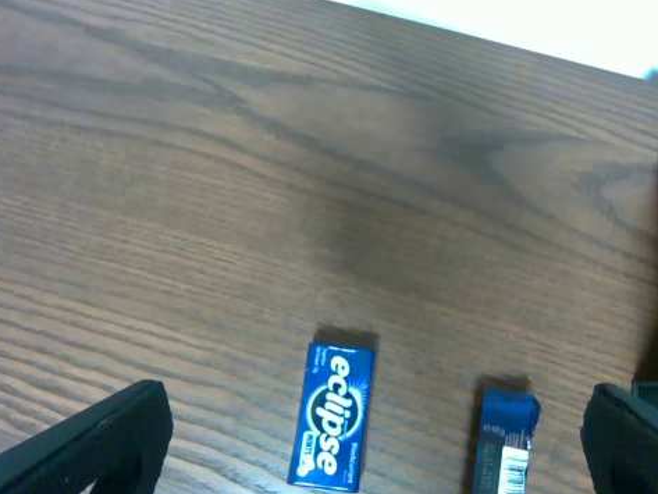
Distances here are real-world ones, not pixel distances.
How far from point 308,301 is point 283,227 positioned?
0.05m

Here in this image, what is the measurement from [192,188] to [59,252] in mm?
94

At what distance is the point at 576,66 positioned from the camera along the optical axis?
327 mm

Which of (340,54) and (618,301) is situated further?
(340,54)

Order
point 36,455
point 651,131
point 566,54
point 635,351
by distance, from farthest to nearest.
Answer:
point 566,54 > point 651,131 > point 635,351 > point 36,455

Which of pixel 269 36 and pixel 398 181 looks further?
pixel 269 36

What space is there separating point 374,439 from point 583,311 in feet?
0.51

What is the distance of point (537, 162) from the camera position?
0.31 meters

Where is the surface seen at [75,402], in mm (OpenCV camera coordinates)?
(-151, 94, 286)

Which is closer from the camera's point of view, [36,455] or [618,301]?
[36,455]

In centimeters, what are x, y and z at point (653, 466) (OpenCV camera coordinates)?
(5.2, 3.6, 6.8)

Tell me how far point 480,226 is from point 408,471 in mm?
161

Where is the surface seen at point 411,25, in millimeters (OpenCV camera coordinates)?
(64, -172, 345)

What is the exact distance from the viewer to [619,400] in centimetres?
7.8

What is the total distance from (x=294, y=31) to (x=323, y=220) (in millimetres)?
156

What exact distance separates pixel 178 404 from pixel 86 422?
0.22 m

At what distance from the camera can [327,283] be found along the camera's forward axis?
0.966 ft

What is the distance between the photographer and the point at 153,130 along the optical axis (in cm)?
33.4

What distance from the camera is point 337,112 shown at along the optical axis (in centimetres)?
32.8

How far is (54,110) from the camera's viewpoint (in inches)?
13.51

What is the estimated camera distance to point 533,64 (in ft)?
1.08

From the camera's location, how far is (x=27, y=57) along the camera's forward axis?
357 mm

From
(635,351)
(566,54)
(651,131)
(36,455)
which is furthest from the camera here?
(566,54)
